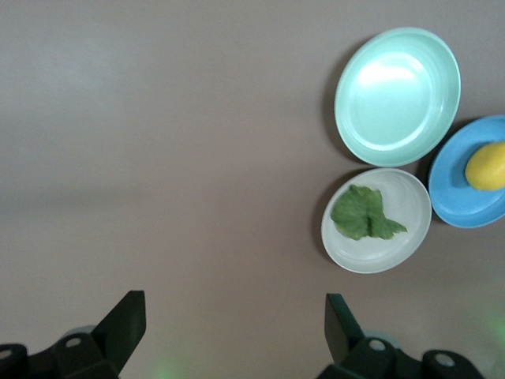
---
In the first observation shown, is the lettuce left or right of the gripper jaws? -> Right
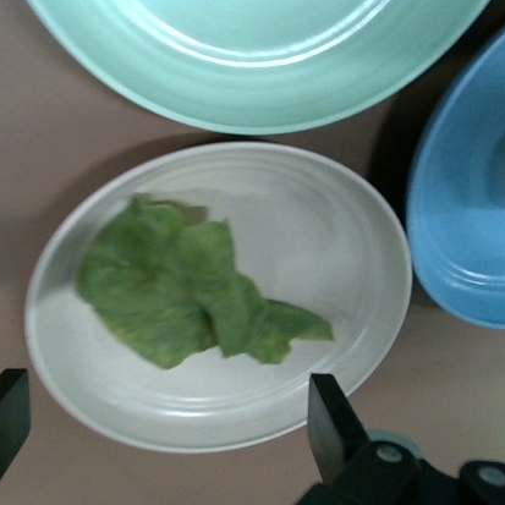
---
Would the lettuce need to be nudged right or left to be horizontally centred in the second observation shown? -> Right
